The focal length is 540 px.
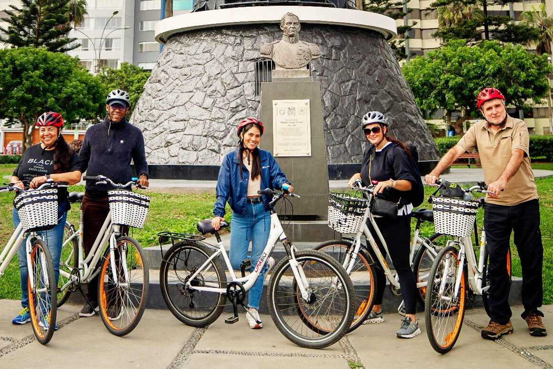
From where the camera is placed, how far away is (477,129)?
486 cm

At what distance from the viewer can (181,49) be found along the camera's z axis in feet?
56.5

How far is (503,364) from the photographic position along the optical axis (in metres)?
4.09

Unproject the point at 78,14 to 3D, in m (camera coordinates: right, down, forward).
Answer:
(-19.86, -17.07, 54.34)

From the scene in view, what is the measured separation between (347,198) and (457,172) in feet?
49.6

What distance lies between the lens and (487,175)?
4.85 m

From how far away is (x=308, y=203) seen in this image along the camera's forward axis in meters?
7.28

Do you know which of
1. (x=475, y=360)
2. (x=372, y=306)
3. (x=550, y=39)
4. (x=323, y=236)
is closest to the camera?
(x=475, y=360)

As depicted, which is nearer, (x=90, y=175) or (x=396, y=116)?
(x=90, y=175)

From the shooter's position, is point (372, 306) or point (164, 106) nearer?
point (372, 306)

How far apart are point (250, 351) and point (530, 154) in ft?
117

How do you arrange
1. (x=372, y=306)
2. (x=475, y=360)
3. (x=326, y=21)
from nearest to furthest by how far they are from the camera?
(x=475, y=360), (x=372, y=306), (x=326, y=21)

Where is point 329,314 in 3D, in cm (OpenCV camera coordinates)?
(47, 114, 478)

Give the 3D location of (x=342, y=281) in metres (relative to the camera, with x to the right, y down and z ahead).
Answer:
(0.52, 0.78, 4.32)

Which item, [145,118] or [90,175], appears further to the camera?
[145,118]

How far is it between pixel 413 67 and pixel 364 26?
17.6 metres

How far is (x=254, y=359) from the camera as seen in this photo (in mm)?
4199

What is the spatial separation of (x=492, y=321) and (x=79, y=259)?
3.84 metres

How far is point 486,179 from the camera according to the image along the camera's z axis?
193 inches

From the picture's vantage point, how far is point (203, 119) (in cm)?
1627

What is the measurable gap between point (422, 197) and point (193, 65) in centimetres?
1312

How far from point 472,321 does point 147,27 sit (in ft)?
205

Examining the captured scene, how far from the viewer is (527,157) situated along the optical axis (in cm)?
476
